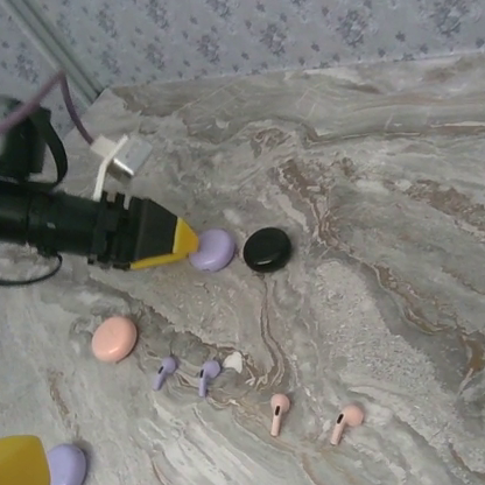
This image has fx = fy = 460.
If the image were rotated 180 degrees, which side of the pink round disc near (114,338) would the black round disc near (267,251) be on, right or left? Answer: Left.
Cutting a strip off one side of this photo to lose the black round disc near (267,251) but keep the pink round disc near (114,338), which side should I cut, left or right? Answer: Right.
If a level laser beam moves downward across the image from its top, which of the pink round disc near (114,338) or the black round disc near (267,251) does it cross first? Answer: The black round disc.
